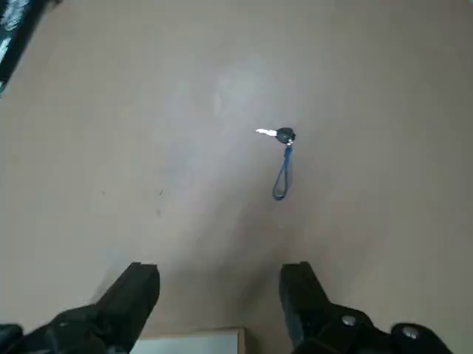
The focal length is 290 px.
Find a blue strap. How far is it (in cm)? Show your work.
Position in the image: (278, 195)
Opposite edges: (276, 200), (291, 156)
Apparent size = √((291 - 276)² + (200 - 156)²) = 46 px
Physical size ≈ 8.2 cm
Distance from the camera = focal length × physical size / apparent size = 290 × 8.2 / 46 = 51.7 cm
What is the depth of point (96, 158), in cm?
50.2
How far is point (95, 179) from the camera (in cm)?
50.7
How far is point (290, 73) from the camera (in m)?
0.482
